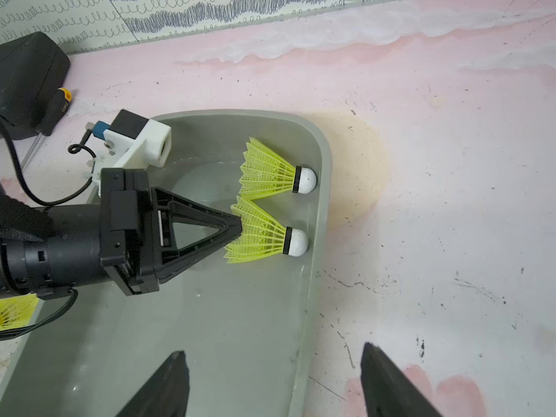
Relative to the end effector, the neon-yellow shuttlecock located at (x=7, y=313) falls on the left.
The axial distance from the jaws to the neon-yellow shuttlecock located at (x=7, y=313) is 6.6 inches.
